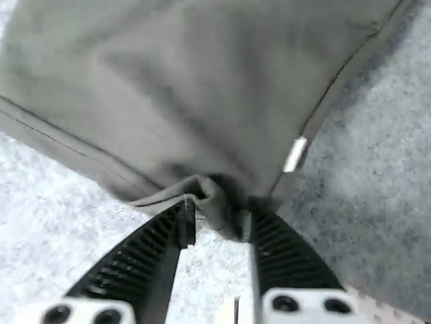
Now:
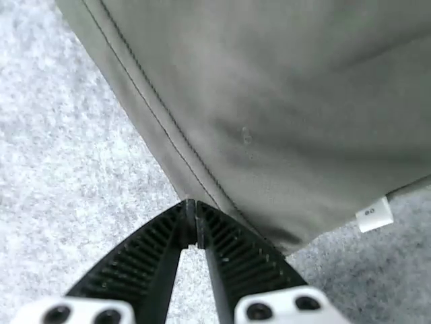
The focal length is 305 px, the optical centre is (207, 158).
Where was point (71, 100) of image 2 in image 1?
[5, 158]
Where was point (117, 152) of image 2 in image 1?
[57, 185]
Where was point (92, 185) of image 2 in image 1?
[52, 220]
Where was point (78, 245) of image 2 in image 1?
[65, 274]
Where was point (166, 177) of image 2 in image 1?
[102, 189]
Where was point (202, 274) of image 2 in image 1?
hidden
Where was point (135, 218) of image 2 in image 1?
[96, 233]
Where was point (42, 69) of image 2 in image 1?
out of view
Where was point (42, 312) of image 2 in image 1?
on the gripper
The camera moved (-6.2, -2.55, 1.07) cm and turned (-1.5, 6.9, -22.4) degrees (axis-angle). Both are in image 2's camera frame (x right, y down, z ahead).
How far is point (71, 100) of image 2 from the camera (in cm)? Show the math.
Same point in image 1: (5, 158)
Lens distortion: small
With the camera's turn undone = (5, 158) rotated by (1.5, -6.9, 22.4) degrees = (-34, 58)
Shift in x = -34 - 71 = -105 px
Pixels from centre = -34 - 207 = -241 px
Depth = (focal length × move right - pixels from centre × move ahead) / shift = (305 × (-6.2) - (-241) × 1.07) / (-105) = (-1891 - (-257.87)) / (-105) = -1633.13 / (-105) = 15.6 cm
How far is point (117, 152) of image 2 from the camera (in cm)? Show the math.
Same point in image 1: (57, 185)
Lens distortion: small
With the camera's turn undone = (57, 185) rotated by (1.5, -6.9, 22.4) degrees = (12, 108)
Shift in x = 12 - 117 = -105 px
Pixels from centre = 12 - 207 = -195 px
Depth = (focal length × move right - pixels from centre × move ahead) / shift = (305 × (-6.2) - (-195) × 1.07) / (-105) = (-1891 - (-208.65)) / (-105) = -1682.35 / (-105) = 16.0 cm
